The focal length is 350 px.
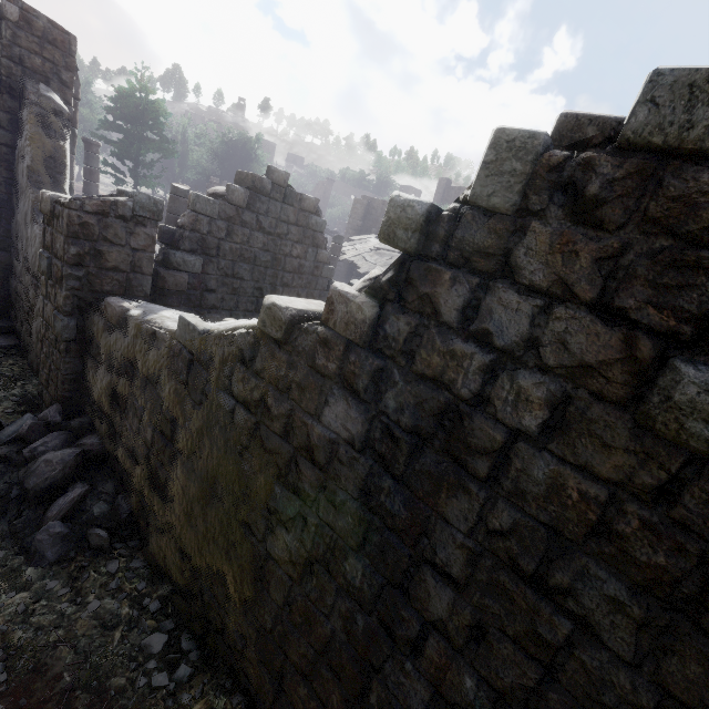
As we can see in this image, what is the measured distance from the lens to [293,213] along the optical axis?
30.2 ft

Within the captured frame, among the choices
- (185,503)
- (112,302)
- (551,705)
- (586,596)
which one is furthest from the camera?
(112,302)

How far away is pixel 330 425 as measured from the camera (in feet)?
10.3

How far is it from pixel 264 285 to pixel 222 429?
238 inches

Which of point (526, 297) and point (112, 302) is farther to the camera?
point (112, 302)

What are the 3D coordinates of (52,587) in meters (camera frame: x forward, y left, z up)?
(4.55, 3.88, -2.99)

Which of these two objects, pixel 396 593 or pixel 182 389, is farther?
pixel 182 389

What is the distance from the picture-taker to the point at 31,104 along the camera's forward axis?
25.9ft

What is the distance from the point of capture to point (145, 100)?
28.4 metres

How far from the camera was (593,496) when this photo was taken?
6.43 feet

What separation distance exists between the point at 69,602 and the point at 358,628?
3953mm

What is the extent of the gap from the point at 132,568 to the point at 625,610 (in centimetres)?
585

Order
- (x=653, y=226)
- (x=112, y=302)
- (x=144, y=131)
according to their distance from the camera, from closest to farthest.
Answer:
(x=653, y=226)
(x=112, y=302)
(x=144, y=131)

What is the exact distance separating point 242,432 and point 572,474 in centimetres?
309

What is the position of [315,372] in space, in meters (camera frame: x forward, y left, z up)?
(3.23, 0.36, -0.17)

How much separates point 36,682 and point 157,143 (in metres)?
36.3

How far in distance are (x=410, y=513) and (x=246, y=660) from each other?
2.98 m

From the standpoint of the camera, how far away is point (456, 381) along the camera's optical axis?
241cm

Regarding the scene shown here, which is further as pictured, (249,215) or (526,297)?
(249,215)

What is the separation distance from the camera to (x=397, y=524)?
2.78 meters

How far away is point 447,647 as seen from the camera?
257 centimetres

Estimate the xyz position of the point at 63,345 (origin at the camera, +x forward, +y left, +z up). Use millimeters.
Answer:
(6188, 5076, 164)

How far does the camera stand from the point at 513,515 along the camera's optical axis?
2.23 meters
